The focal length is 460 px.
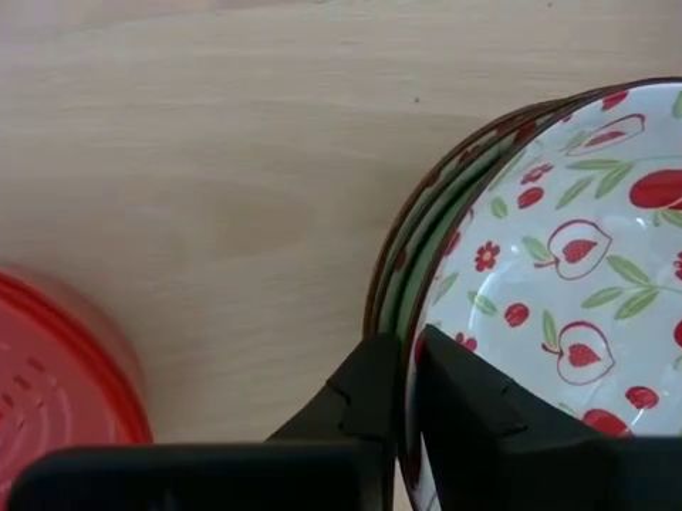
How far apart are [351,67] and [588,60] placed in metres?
0.096

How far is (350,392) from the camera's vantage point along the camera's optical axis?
0.071m

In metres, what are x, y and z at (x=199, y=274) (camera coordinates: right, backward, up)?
(-0.049, -0.161, -0.007)

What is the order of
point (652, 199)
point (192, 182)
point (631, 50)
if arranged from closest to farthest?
1. point (652, 199)
2. point (192, 182)
3. point (631, 50)

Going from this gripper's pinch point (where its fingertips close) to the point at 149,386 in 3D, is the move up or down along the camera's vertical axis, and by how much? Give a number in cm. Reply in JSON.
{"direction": "down", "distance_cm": 2.6}

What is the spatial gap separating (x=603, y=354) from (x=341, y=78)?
127 mm

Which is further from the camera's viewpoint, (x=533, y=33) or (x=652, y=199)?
(x=533, y=33)

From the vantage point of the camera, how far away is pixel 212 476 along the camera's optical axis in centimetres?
3.6

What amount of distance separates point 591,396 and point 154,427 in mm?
149

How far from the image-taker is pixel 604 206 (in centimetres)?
13.7

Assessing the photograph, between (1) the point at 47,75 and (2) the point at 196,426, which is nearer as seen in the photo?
(1) the point at 47,75

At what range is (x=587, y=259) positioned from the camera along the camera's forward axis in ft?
0.469

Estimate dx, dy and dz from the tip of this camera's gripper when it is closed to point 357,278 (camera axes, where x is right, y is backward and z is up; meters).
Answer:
(-0.008, -0.063, 0.011)

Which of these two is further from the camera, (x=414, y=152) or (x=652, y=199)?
(x=414, y=152)

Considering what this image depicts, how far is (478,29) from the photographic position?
168 mm

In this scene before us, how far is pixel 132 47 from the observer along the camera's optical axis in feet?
0.485

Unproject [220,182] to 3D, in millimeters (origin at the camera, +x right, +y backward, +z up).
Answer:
(-41, -158, 25)

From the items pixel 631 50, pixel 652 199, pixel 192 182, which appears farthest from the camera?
pixel 631 50

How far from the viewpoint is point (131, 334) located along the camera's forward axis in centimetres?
15.9

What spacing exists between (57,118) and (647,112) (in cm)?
16.8

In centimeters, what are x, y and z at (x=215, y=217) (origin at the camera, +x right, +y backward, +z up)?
(-4.3, -15.9, 1.3)

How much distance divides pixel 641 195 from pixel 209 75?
141 millimetres

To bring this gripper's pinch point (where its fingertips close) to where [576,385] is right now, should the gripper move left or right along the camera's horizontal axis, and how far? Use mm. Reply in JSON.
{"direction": "right", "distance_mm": 61}

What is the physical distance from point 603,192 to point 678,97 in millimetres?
34

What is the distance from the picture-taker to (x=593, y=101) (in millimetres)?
102

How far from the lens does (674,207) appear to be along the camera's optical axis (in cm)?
13.4

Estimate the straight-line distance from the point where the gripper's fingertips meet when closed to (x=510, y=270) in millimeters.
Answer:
53
